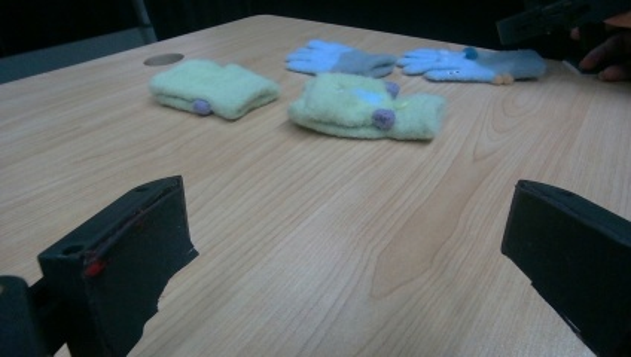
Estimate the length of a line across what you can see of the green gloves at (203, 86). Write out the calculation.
Actual span ≈ 11.5 cm
Edges: (153, 77), (274, 100)
Span in pixels = √((274 − 153)² + (100 − 77)²) = 123 px
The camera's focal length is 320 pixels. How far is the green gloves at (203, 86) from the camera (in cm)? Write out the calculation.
Depth = focal length × actual span / span in pixels = 320 × 11.5 / 123 = 29.9 cm
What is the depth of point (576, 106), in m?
0.27
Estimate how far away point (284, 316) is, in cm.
13.5
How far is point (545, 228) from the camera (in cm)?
7.6
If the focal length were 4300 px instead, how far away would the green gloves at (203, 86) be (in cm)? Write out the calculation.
Depth = focal length × actual span / span in pixels = 4300 × 11.5 / 123 = 402.0 cm
